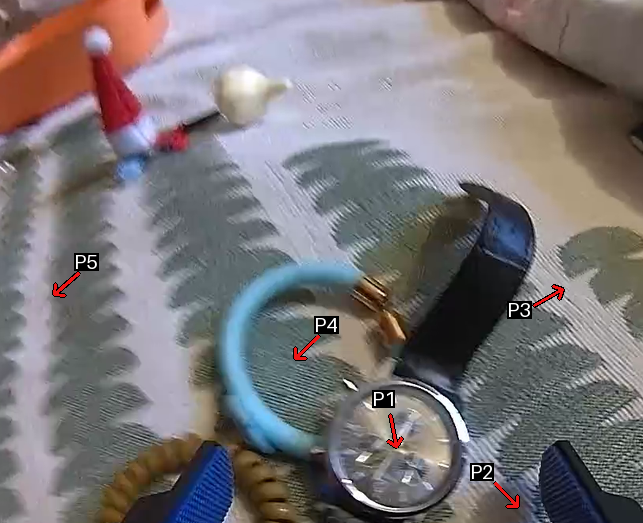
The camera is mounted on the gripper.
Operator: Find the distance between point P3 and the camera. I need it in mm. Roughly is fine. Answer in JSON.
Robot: {"estimate_mm": 150}
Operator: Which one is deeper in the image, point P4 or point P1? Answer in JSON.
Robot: {"estimate": "point P4"}
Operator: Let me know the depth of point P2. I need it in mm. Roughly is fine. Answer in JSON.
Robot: {"estimate_mm": 107}
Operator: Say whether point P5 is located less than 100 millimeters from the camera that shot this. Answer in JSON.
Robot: {"estimate": false}
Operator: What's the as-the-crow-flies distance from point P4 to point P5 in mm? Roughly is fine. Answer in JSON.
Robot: {"estimate_mm": 131}
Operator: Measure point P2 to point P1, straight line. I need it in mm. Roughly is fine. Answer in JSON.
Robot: {"estimate_mm": 36}
